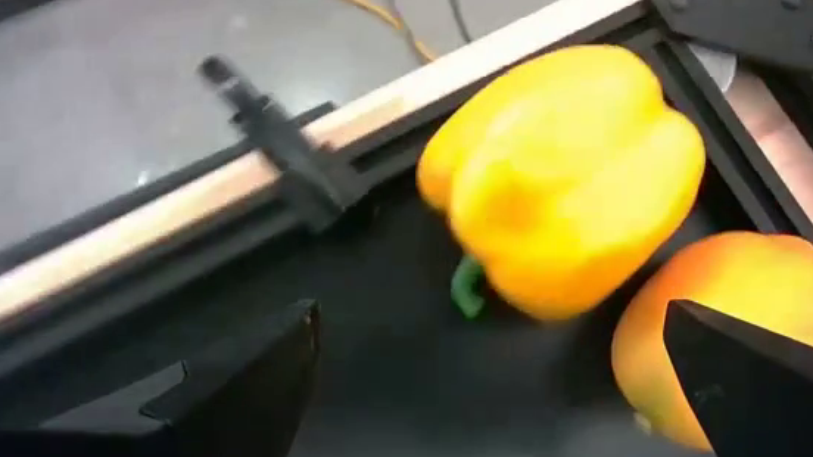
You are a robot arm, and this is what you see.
How far is the pepper at (561, 167) away from the green stem at (467, 274)?
Options: 60 mm | 116 mm
60 mm
What would you say the width of the pepper is?
Options: 220 mm | 84 mm | 136 mm
84 mm
How do the pepper and the green stem compare, which is closer to the camera?
Options: the pepper | the green stem
the pepper
